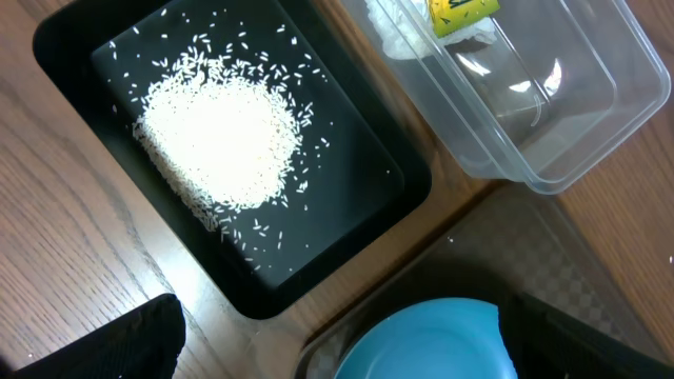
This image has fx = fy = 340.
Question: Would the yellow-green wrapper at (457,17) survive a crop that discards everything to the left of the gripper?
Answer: yes

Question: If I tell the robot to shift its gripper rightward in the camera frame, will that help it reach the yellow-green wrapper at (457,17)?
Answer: yes

